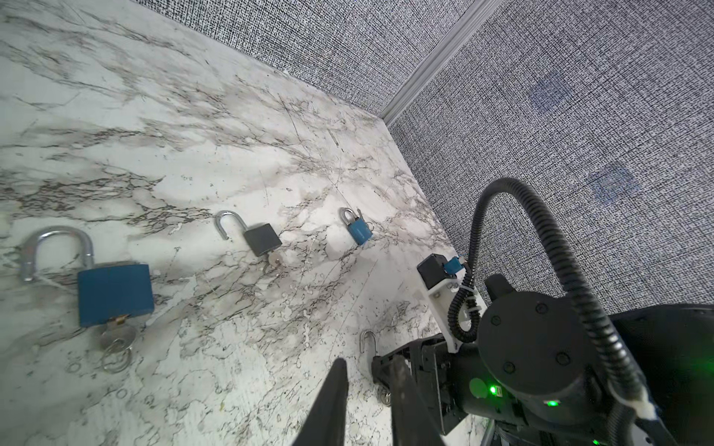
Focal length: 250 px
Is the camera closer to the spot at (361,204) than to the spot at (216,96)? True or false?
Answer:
False
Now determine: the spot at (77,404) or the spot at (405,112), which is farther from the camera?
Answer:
The spot at (405,112)
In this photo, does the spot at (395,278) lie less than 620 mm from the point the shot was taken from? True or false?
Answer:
True
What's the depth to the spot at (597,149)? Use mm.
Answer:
535 mm
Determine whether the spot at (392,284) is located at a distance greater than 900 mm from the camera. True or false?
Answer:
False
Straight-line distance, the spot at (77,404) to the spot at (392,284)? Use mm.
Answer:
339 mm
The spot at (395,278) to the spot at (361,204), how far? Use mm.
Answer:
139 mm
